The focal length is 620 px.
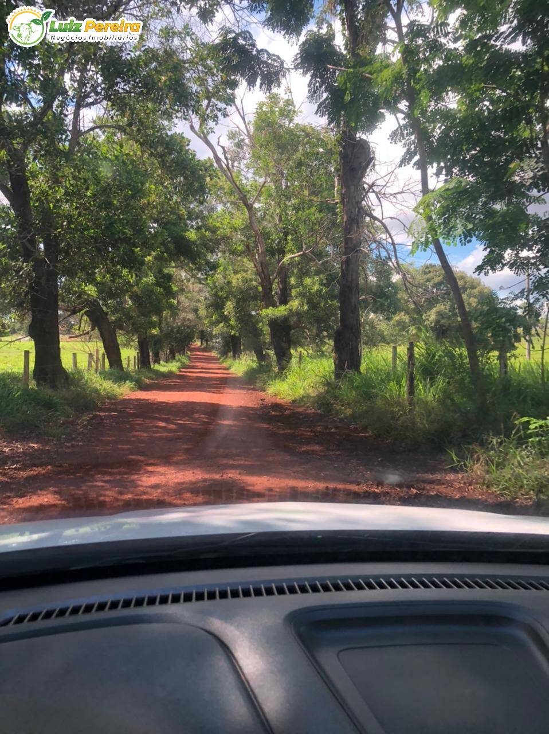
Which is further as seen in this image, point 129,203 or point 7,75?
point 129,203

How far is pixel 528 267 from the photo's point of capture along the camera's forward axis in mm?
8750

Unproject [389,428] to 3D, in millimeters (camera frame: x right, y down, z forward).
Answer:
(1941, 1026, 10406)

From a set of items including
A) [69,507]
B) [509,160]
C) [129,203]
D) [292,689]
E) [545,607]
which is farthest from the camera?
[129,203]

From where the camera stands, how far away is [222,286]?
3155cm

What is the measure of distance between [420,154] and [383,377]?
16.2 ft

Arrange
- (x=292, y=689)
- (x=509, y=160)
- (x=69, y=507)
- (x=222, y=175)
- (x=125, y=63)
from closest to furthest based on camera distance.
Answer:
1. (x=292, y=689)
2. (x=69, y=507)
3. (x=509, y=160)
4. (x=125, y=63)
5. (x=222, y=175)

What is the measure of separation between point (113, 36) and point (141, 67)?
71 centimetres

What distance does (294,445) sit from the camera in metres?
10.3

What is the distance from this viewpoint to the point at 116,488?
7.22 metres

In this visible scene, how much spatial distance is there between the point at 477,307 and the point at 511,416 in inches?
84.5

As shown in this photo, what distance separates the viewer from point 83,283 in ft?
51.7

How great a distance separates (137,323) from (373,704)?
27.7 meters

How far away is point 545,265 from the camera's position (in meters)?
8.55

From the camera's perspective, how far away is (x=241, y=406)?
1664cm

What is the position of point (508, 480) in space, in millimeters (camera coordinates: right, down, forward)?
(2722, 1322, 7199)

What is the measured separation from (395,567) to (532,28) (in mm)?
6939

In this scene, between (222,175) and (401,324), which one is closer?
(222,175)

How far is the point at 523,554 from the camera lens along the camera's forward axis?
336cm

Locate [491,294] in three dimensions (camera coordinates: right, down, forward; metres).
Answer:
(3.39, -1.13, 9.66)

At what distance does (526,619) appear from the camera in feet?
8.67

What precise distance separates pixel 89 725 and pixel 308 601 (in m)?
1.03

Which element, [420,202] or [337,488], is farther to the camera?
[420,202]
